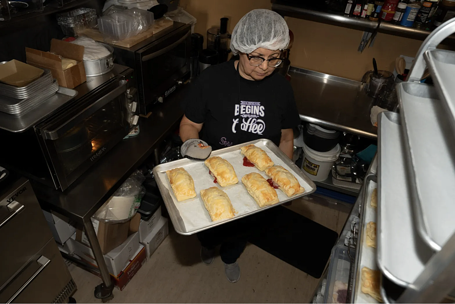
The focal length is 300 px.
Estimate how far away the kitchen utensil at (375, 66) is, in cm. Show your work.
Opposite edges: (373, 57), (376, 75)
Physical size: about 14.1 cm
Size in the image = sqrt((376 - 373)^2 + (75 - 57)^2) = 18 px
Depth = focal length * physical size / size in the image = 300 * 14.1 / 18 = 235.0 cm
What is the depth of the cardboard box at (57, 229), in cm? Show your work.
Opposite edges: (43, 210), (67, 240)
Physical size: about 22.9 cm
Size in the image = sqrt((67 - 43)^2 + (240 - 210)^2) = 38 px
Depth = focal length * physical size / size in the image = 300 * 22.9 / 38 = 180.8 cm
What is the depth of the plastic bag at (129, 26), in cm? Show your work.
Opposite edges: (99, 29), (153, 17)
Physical size: about 34.0 cm
Size in the image = sqrt((153 - 99)^2 + (29 - 17)^2) = 55 px
Depth = focal length * physical size / size in the image = 300 * 34.0 / 55 = 185.5 cm
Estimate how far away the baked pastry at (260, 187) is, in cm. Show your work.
Opposite edges: (247, 173), (272, 205)
Physical size: about 19.1 cm
Size in the image = sqrt((272 - 247)^2 + (205 - 173)^2) = 41 px
Depth = focal length * physical size / size in the image = 300 * 19.1 / 41 = 139.8 cm
